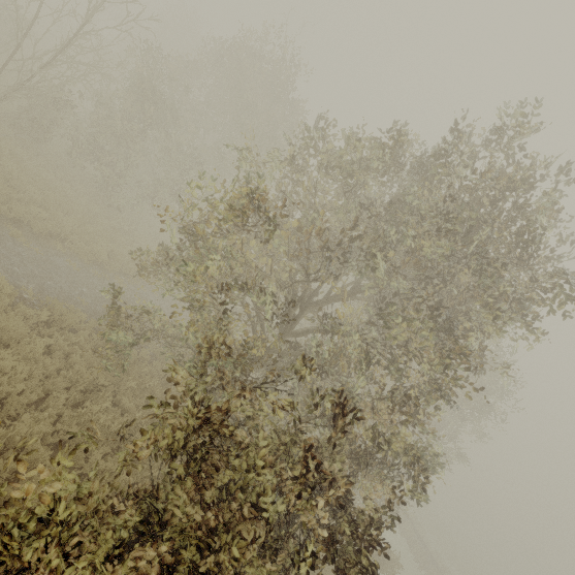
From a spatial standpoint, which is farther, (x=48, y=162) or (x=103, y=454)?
(x=48, y=162)

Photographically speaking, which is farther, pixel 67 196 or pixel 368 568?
pixel 67 196

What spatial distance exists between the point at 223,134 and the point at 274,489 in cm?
2305

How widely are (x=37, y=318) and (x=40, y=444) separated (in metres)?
3.77

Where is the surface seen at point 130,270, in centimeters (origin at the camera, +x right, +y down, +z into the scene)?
(-770, -79, 1684)

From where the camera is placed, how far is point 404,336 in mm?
5747

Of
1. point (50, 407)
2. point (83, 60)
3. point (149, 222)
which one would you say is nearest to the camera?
point (50, 407)

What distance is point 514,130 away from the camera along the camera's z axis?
5709 mm

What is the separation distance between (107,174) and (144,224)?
5.10 metres

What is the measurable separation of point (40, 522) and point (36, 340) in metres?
7.24

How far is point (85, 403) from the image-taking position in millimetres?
9140

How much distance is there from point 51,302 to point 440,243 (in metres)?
11.6

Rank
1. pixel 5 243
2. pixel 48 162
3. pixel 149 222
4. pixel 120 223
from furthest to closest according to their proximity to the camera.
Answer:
pixel 149 222 > pixel 120 223 > pixel 48 162 > pixel 5 243

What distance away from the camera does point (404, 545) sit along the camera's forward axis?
3248 centimetres

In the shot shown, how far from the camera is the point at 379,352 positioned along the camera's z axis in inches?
281

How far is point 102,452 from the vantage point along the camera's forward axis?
28.1 feet

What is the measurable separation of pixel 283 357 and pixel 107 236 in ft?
38.0

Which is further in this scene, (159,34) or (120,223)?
(159,34)

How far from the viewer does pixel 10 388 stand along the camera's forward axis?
297 inches

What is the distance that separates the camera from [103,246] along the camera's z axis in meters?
15.7
